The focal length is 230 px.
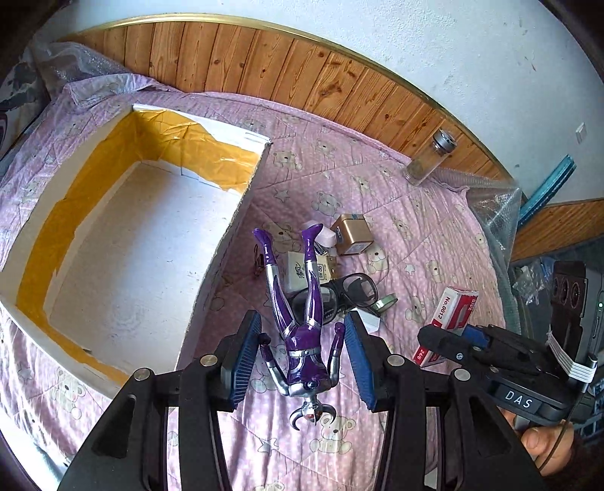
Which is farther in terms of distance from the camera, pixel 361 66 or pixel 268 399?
pixel 361 66

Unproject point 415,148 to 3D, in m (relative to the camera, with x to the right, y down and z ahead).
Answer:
(0.354, -0.334, 0.607)

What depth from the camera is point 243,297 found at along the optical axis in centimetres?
28.6

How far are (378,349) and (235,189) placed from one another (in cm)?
32.1

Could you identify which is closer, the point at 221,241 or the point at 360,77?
the point at 221,241

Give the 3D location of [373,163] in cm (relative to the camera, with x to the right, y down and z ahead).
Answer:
(19.0, -24.5, 56.0)

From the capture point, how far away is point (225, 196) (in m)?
0.344

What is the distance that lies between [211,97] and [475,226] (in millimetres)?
923

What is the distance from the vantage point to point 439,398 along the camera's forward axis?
0.061 meters

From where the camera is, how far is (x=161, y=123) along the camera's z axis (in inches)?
9.67

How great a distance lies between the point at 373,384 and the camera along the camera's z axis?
0.224ft

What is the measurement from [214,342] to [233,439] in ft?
0.397

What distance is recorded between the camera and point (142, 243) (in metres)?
0.261

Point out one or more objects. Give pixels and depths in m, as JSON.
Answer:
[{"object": "cardboard box", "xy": [125, 260], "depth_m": 0.241}]

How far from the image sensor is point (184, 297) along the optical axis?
0.841 feet

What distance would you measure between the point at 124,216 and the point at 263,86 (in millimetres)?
454

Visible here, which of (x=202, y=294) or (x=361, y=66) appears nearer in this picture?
(x=202, y=294)

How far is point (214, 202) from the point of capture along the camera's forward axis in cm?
33.1
